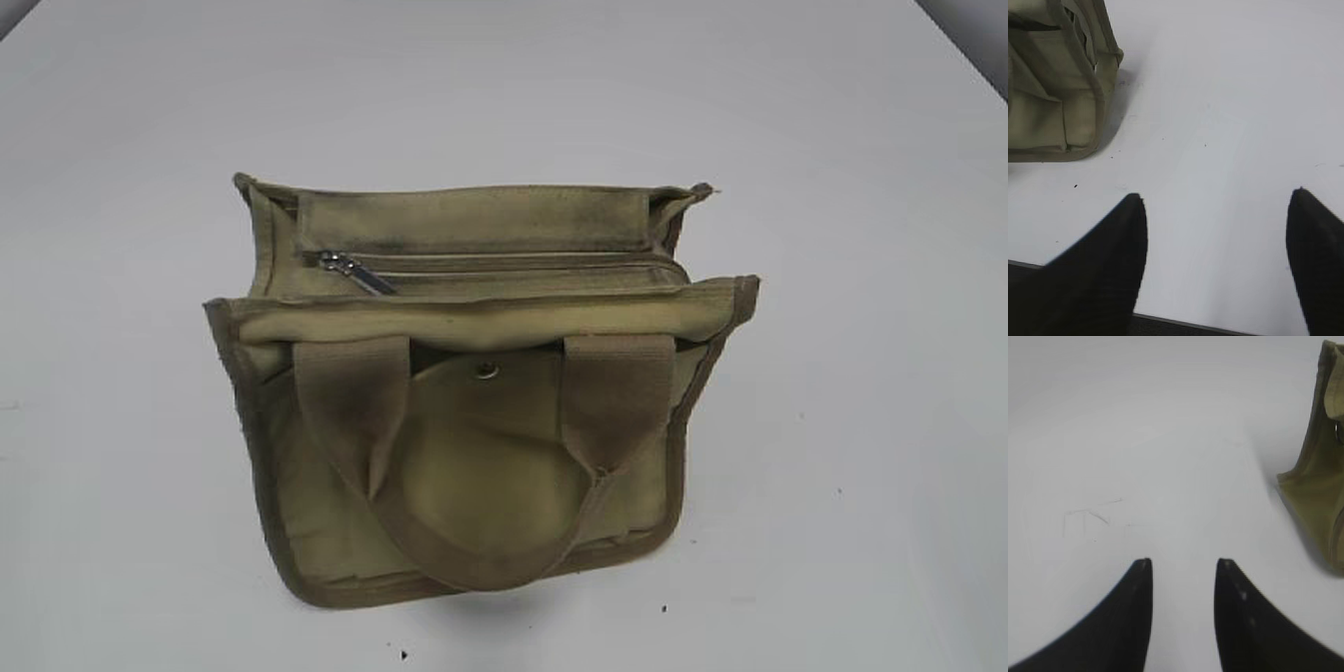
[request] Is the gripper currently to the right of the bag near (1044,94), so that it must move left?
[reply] Yes
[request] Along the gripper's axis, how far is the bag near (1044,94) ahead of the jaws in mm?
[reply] Only counting the approach direction, the bag near (1044,94) is forward of the fingertip plane by 230 mm.
